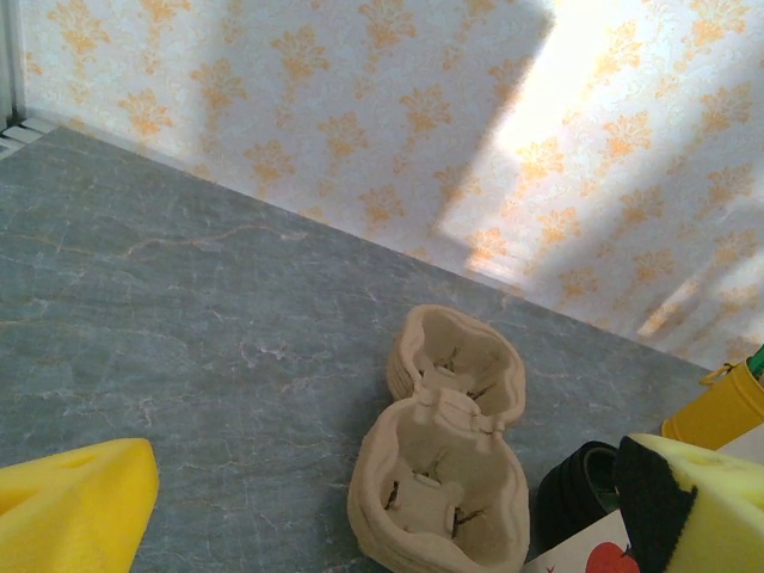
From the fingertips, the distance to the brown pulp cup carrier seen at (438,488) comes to 25.0 centimetres.
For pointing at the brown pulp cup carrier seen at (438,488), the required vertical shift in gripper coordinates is down.
